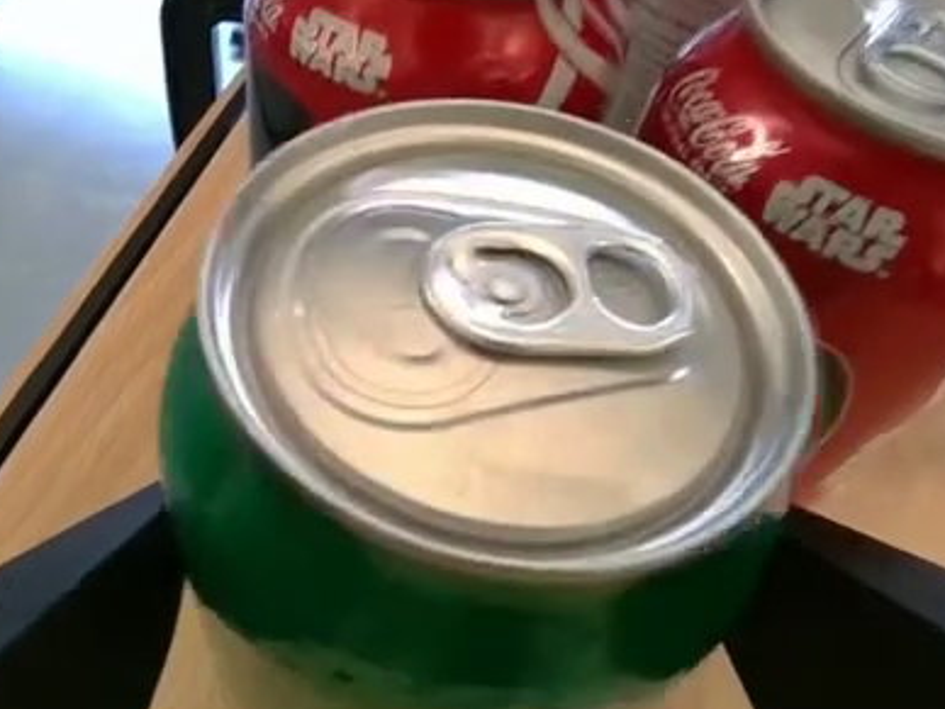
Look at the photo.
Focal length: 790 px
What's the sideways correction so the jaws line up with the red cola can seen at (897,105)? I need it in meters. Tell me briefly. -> Approximately 0.06 meters right.
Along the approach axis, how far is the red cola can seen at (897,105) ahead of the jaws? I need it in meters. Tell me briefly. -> 0.01 meters more.
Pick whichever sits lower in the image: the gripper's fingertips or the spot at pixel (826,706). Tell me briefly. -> The spot at pixel (826,706) is lower in the image.
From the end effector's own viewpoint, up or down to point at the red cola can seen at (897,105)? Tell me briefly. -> Up, in the camera frame.
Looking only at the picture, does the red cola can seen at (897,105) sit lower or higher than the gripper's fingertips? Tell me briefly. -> The red cola can seen at (897,105) is higher in the picture.
